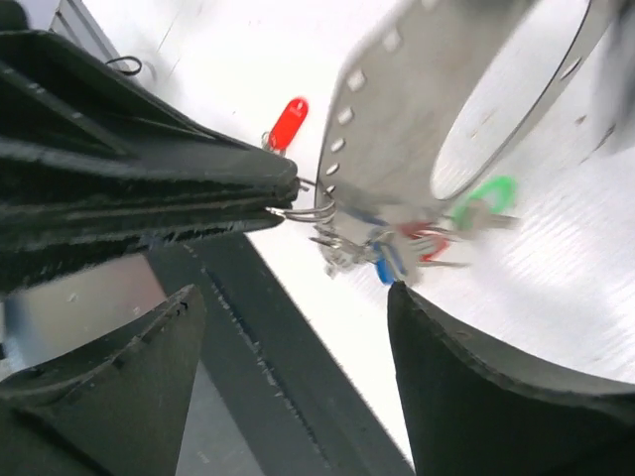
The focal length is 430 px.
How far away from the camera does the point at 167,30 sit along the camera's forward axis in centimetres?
47.5

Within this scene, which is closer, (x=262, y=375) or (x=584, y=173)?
(x=584, y=173)

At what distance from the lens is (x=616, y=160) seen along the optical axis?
249mm

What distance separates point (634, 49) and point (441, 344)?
0.25 m

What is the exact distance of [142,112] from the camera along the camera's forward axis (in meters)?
0.12

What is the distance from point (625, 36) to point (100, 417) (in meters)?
0.31

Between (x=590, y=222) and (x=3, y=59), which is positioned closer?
(x=3, y=59)

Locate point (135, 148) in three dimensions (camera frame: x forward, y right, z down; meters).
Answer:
(0.104, -0.045, -0.022)

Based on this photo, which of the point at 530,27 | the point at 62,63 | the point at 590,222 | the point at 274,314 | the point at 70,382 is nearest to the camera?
the point at 70,382

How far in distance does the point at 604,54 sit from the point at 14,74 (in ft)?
0.96

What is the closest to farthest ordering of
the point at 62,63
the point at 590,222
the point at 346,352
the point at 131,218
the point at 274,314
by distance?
the point at 131,218, the point at 62,63, the point at 590,222, the point at 346,352, the point at 274,314

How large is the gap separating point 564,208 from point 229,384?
31.0 centimetres

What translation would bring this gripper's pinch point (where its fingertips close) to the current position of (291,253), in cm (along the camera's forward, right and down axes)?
(21.8, -1.5, -0.6)

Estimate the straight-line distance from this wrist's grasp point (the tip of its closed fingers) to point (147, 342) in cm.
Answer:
6.5

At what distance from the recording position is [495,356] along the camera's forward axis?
0.09 meters

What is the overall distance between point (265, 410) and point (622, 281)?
283 mm

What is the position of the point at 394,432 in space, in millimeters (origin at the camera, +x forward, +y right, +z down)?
(311, 55, 142)

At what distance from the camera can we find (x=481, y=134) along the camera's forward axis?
0.29 m

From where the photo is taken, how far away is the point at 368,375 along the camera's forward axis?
0.32 metres

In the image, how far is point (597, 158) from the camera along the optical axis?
25.4cm

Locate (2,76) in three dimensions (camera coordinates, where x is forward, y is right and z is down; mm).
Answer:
(100, -77, -39)

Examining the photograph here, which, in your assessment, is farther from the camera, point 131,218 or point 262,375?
point 262,375

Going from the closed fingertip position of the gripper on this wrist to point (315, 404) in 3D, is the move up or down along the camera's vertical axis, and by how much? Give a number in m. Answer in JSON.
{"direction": "down", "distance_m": 0.117}

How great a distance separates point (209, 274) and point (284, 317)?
0.10 m

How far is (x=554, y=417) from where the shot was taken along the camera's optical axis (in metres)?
0.05

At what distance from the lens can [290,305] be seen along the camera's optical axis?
1.196 ft

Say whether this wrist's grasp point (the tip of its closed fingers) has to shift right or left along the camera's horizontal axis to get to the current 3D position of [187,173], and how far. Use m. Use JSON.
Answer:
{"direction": "left", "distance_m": 0.023}
